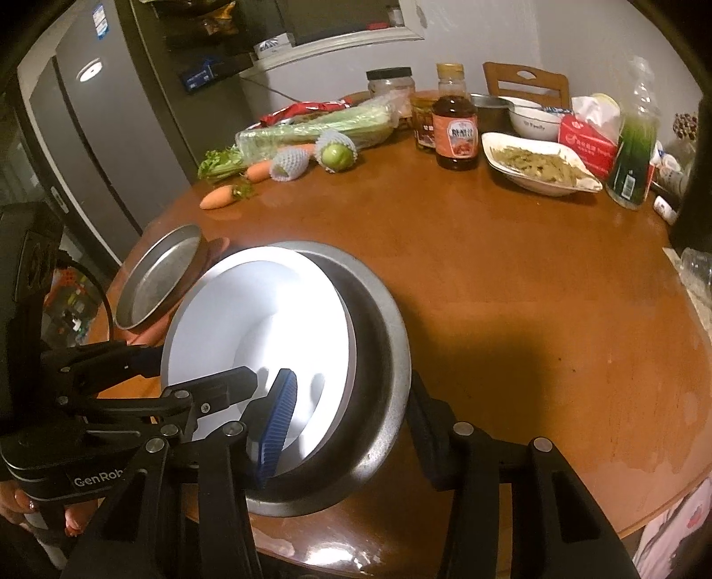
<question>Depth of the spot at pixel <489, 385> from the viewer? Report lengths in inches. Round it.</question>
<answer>approximately 6 inches</answer>
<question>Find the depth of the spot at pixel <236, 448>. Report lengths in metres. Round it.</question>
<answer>approximately 0.07 metres</answer>
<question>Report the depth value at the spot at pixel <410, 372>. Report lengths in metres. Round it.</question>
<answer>approximately 0.11 metres</answer>
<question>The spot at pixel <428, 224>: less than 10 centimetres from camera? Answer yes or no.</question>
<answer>no</answer>
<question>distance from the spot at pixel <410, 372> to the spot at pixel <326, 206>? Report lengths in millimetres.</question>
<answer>approximately 270 millimetres</answer>
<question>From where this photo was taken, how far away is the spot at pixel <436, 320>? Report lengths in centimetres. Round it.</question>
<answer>approximately 20 centimetres</answer>
